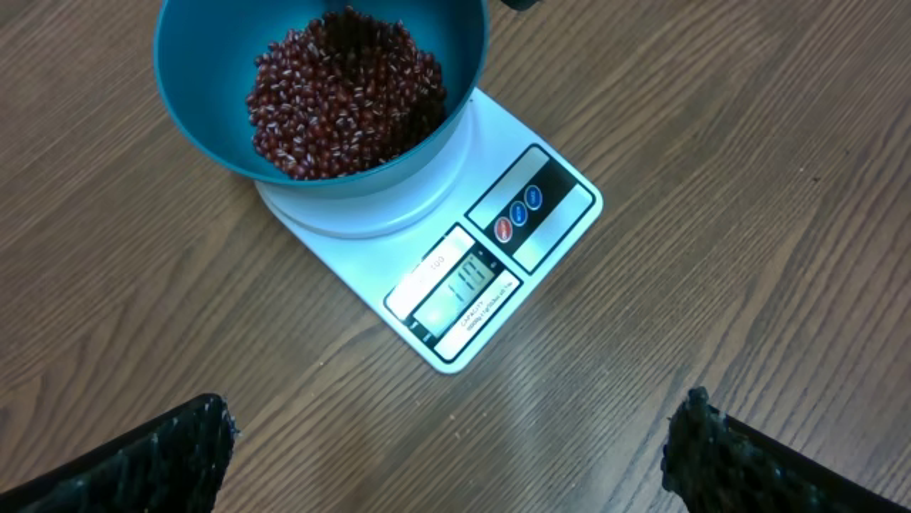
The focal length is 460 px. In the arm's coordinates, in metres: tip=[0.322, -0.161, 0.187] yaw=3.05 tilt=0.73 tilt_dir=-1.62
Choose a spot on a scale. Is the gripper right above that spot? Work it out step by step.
Scale: pixel (444, 247)
Going straight down, the gripper lands at: (466, 398)
Offset right in the picture ≈ -0.014 m
Offset up in the picture ≈ 0.088 m
Picture right, in the arm's axes = (cos(yaw), sin(yaw)) = (cos(3.05), sin(3.05)) = (-0.996, 0.091)
Picture up, in the arm's axes = (-sin(yaw), cos(yaw)) = (-0.091, -0.996)
Move = offset right * picture right + offset up * picture up = -0.014 * (-0.996, 0.091) + 0.088 * (-0.091, -0.996) = (0.006, -0.089) m
Goal = tip + move = (0.322, -0.161) + (0.006, -0.089) = (0.328, -0.250) m
Distance to move = sqrt(0.006^2 + (-0.089)^2) = 0.089 m
Lined up (within 0.02 m)? 0.089 >= 0.02, so no
